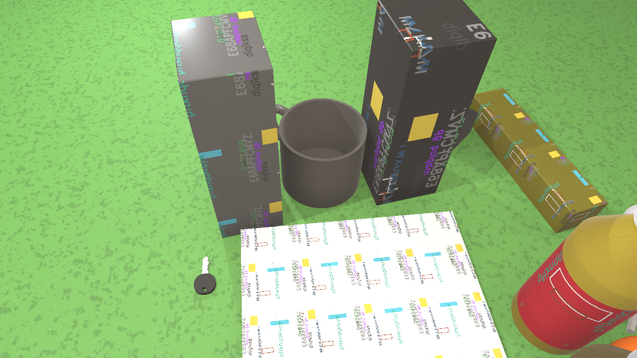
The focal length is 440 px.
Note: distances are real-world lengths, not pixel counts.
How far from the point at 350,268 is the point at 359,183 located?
0.370 feet

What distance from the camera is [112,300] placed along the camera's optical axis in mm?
400

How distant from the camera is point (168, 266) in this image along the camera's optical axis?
424mm

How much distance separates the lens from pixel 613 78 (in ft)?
2.05

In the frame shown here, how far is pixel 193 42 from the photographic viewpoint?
314 millimetres

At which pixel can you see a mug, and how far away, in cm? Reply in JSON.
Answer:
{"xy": [323, 140], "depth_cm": 51.1}

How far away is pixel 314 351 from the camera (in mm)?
366

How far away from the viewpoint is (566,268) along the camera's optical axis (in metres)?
0.32

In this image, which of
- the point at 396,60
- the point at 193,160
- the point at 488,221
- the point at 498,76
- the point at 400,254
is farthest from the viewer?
the point at 498,76

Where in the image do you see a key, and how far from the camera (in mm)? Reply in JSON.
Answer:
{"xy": [205, 280], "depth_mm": 411}

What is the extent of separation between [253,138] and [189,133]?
8.57 inches

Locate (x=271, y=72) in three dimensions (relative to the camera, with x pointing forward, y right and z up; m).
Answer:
(0.301, -0.032, 0.074)

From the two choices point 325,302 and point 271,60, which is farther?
point 271,60

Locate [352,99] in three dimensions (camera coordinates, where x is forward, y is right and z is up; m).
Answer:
(0.581, 0.045, 0.107)

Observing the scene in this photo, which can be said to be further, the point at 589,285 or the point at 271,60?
the point at 271,60

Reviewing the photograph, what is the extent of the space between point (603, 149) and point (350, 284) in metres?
0.37

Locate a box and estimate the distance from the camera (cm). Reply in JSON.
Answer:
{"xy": [232, 116], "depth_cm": 32.2}

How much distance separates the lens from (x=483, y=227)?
18.16 inches

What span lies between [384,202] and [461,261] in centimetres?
9.9

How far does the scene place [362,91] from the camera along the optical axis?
23.30 inches
